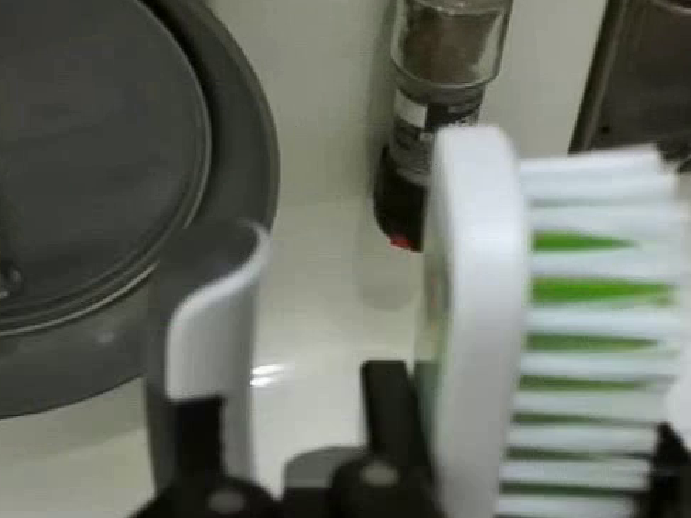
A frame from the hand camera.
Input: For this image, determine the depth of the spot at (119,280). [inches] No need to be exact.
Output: The camera is 15in from the spot at (119,280).
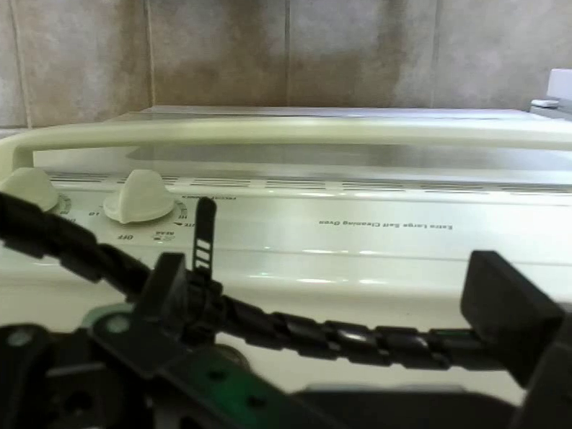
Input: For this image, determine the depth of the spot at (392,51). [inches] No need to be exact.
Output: The camera is 35in from the spot at (392,51).
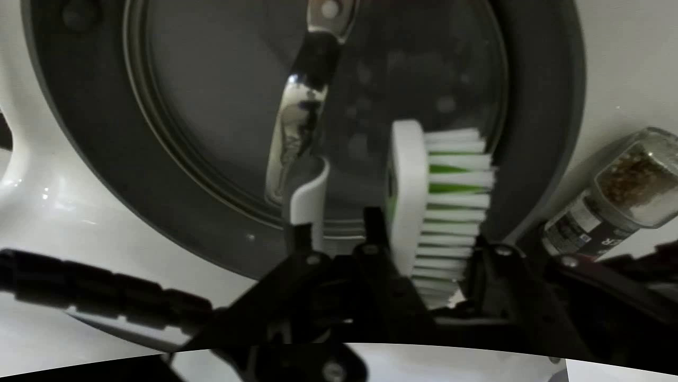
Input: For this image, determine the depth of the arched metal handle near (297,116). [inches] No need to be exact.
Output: The camera is 5in from the arched metal handle near (297,116).
